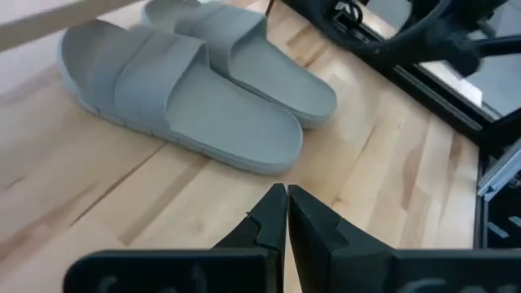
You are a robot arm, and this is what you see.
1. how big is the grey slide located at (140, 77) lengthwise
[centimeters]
About 25.5 centimeters
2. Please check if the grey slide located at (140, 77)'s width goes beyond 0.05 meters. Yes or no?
Yes
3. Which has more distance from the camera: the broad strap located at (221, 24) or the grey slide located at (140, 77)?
The broad strap
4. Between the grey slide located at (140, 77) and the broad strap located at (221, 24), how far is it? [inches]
About 4.5 inches
